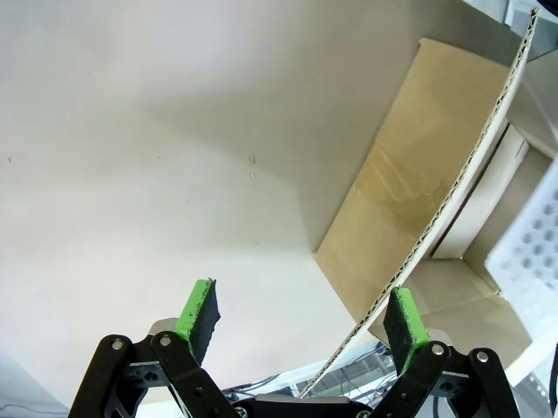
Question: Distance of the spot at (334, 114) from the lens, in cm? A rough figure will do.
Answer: Roughly 25 cm

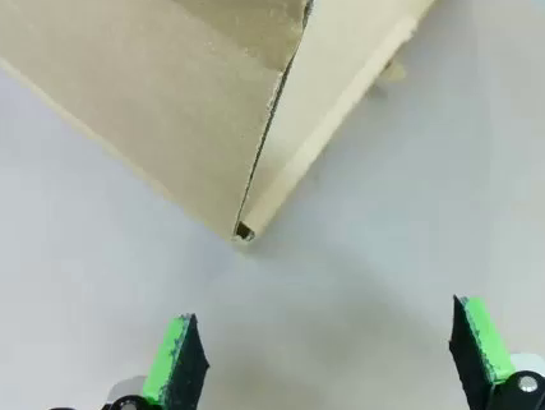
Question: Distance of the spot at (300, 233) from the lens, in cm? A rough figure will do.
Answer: Roughly 25 cm

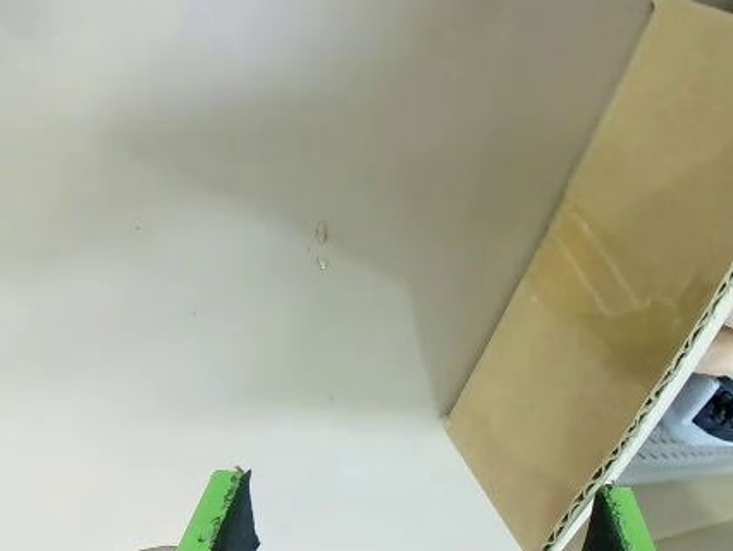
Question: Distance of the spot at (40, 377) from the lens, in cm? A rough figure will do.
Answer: Roughly 23 cm

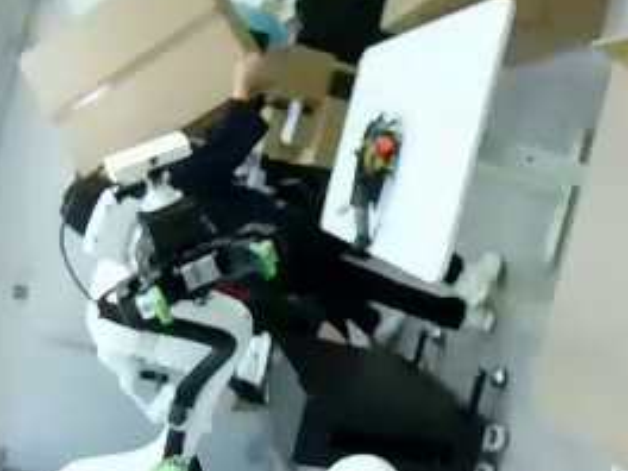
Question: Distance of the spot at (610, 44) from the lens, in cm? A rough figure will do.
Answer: Roughly 60 cm

